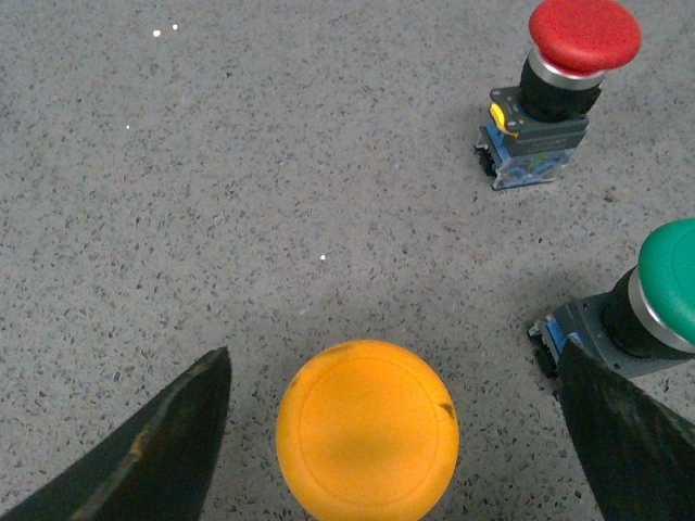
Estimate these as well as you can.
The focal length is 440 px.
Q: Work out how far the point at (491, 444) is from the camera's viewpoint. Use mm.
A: 155
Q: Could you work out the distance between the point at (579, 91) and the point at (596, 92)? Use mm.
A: 12
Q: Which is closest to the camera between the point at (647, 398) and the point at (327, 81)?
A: point at (647, 398)
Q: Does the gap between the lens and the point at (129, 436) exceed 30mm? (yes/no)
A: yes
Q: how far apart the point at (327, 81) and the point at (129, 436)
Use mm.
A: 217
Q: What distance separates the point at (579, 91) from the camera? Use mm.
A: 159
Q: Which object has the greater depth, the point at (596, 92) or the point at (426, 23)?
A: point at (426, 23)
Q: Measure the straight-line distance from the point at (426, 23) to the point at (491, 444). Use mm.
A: 243
